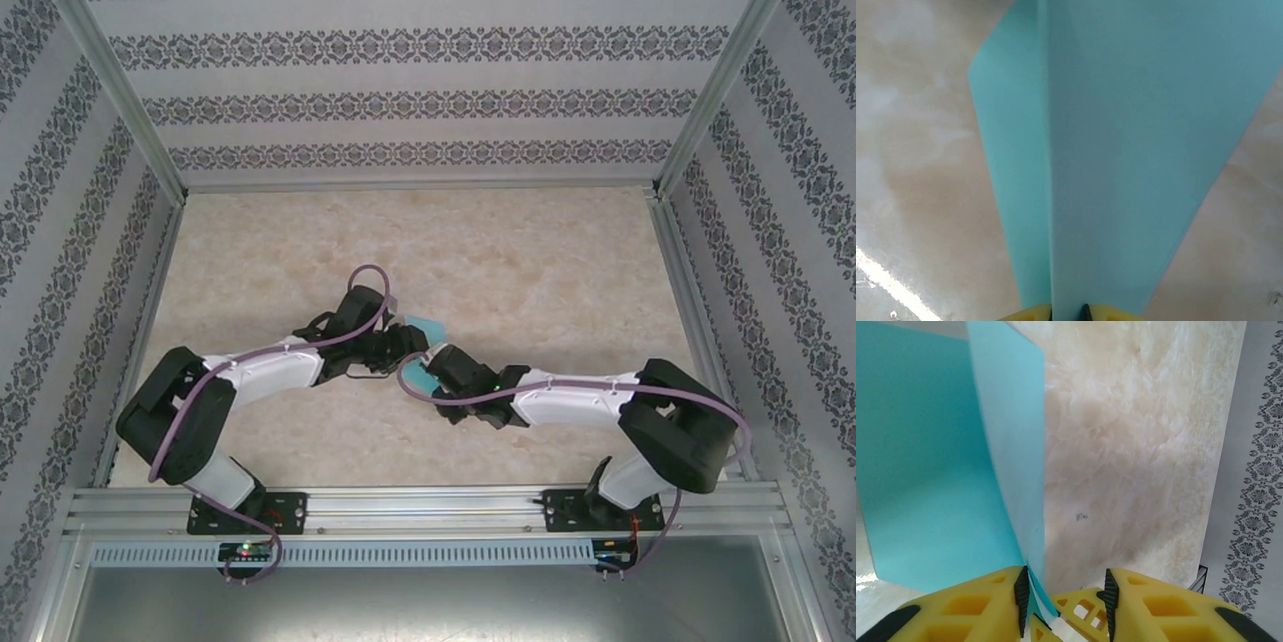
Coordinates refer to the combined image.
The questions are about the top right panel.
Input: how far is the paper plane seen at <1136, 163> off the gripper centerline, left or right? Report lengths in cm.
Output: right: 2.3 cm
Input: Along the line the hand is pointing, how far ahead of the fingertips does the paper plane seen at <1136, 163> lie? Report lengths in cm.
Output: 3.9 cm
